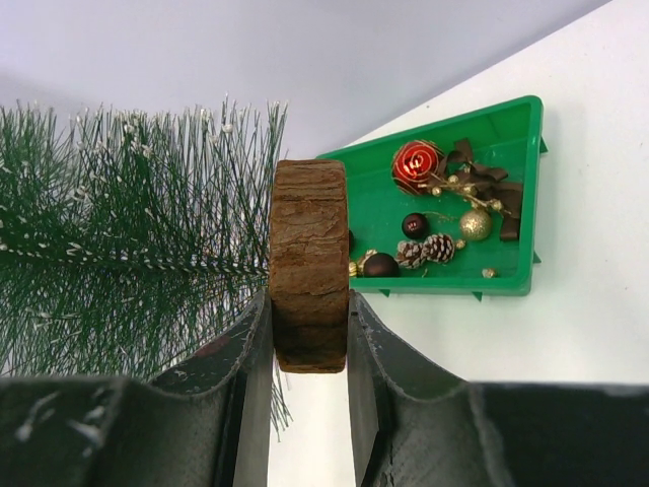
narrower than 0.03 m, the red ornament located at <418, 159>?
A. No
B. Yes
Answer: A.
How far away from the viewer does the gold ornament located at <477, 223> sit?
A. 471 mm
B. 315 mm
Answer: A.
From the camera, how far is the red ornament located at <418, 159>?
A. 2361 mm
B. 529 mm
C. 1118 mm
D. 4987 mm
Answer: B.
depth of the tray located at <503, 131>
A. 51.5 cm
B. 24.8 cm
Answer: A.
